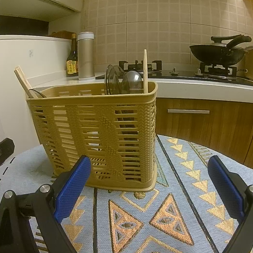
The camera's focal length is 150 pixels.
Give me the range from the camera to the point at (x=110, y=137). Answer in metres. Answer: Close to 0.173 metres.
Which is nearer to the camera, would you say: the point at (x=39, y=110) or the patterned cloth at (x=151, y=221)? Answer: The patterned cloth at (x=151, y=221) sits closer.
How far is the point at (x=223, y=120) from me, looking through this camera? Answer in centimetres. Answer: The depth is 44.8 centimetres.
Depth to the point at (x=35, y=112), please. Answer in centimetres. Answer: 19.1 centimetres, roughly.
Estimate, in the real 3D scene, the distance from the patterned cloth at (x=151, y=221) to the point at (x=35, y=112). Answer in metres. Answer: Approximately 0.215 metres.
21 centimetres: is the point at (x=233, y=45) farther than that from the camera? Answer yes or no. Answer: yes
